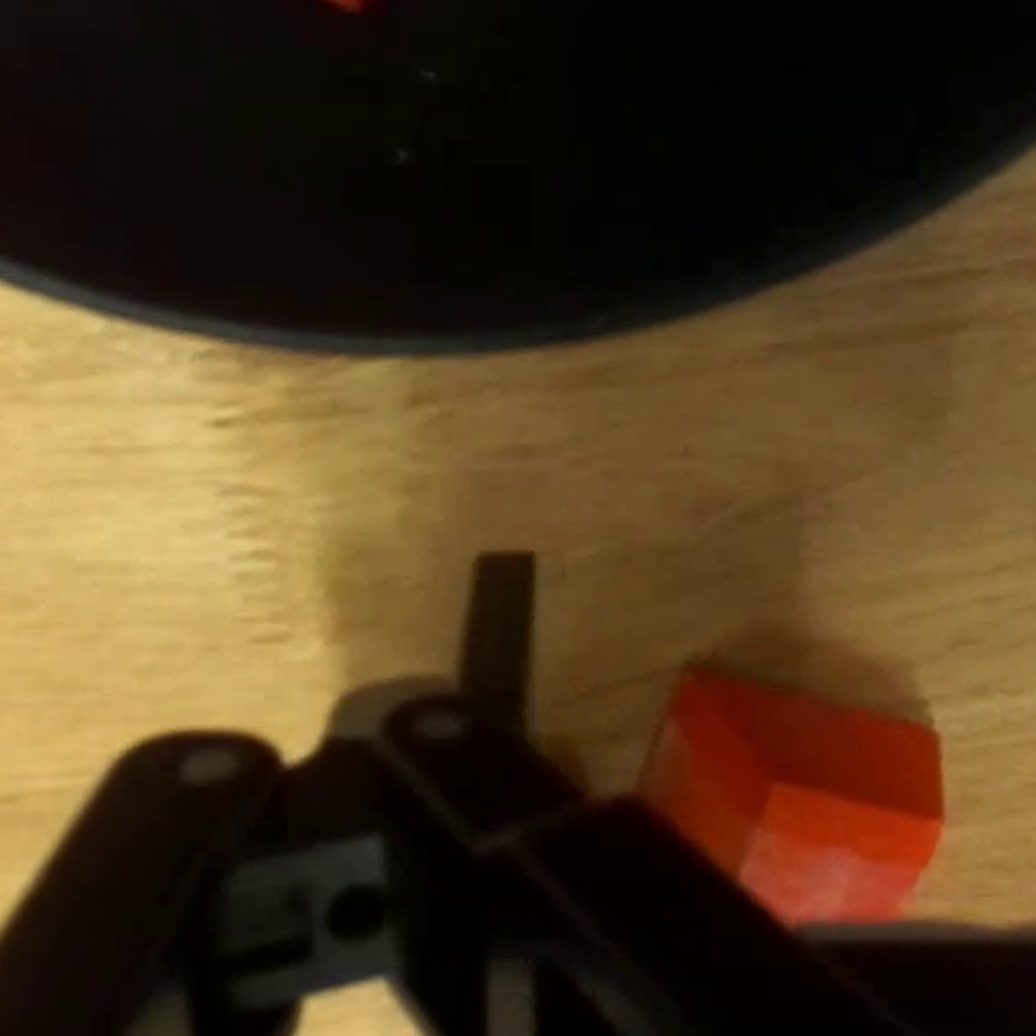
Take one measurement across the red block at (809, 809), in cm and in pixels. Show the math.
Real size ≈ 4.2 cm
Endpoints: (644, 765), (936, 843)
Size in the image = √((936 - 644)² + (843 - 765)²) = 302 px
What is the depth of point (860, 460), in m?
0.187
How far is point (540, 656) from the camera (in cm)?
19.6
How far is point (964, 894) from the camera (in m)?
0.214
